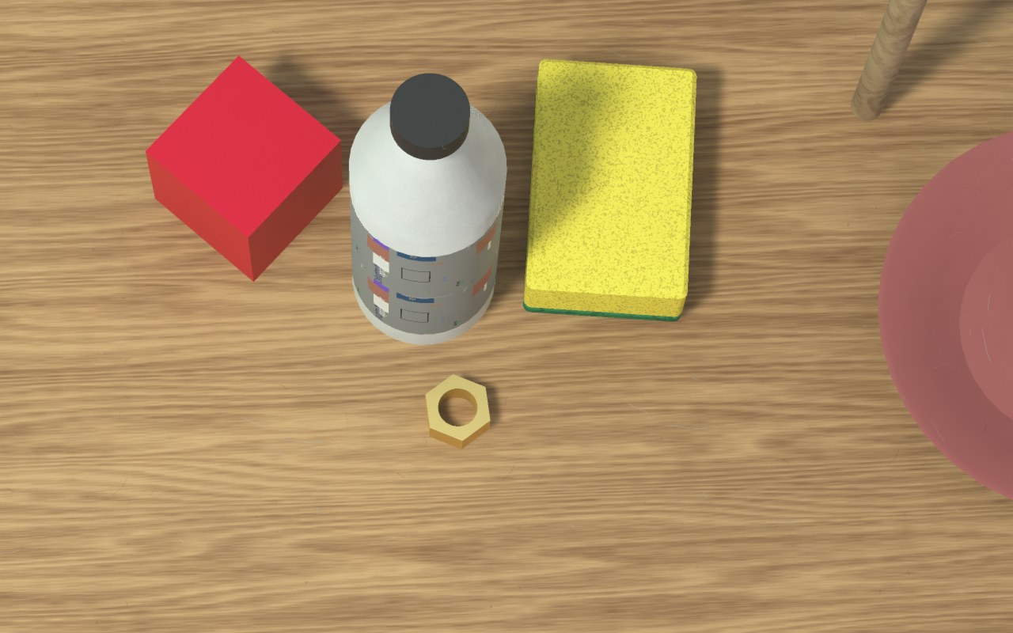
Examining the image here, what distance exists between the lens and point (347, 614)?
1309 millimetres

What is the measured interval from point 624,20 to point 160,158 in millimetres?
226

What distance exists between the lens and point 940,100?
1.390m

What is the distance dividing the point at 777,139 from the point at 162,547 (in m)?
0.323

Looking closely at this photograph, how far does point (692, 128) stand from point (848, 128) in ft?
0.267

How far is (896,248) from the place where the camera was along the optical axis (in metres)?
1.343

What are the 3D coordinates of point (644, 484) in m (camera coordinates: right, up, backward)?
(0.059, -0.071, -1.331)

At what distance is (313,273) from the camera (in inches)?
53.31

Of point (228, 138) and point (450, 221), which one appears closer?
point (450, 221)

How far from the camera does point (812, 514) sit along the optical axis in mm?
1329

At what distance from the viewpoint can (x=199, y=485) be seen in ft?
4.341

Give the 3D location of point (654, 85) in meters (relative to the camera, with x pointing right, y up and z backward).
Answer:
(0.064, 0.100, -1.350)

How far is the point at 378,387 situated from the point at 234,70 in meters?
0.148

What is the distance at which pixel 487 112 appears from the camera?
4.527 ft

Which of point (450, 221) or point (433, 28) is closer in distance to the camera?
point (450, 221)

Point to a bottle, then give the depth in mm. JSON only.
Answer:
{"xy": [426, 212], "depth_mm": 1206}

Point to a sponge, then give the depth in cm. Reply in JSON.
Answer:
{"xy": [610, 191], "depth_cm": 133.4}

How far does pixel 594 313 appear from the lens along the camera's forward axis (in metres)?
1.348
